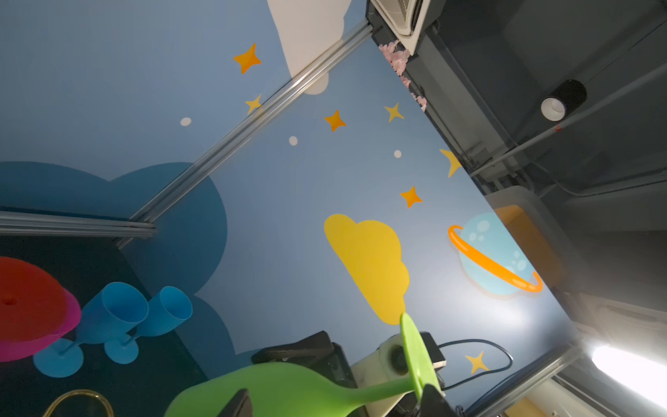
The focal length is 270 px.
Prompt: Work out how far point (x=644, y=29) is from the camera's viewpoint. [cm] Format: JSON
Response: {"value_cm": 192}

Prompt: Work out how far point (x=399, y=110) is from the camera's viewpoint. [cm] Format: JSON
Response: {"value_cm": 81}

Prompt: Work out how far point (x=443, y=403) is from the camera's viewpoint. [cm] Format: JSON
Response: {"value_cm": 7}

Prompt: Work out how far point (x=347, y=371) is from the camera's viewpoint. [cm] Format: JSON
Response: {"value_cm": 24}

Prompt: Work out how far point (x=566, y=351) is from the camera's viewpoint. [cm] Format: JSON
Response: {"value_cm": 69}

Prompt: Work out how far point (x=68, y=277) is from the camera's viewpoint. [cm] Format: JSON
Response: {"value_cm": 59}

